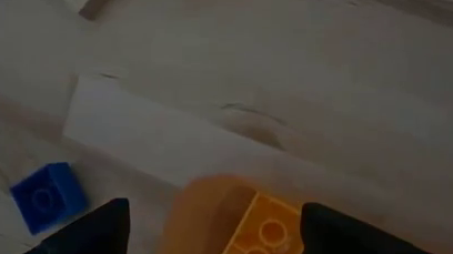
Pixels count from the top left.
Give the horizontal offset in the image from the fingertips to the blue brick at 50,197. Use centimeters. Roughly is fine. Tell me briefly. From here, 9 centimetres left.
Is the gripper going to be short of the blue brick at 50,197 even after moving 22 centimetres in the direction it points? Answer yes or no. No
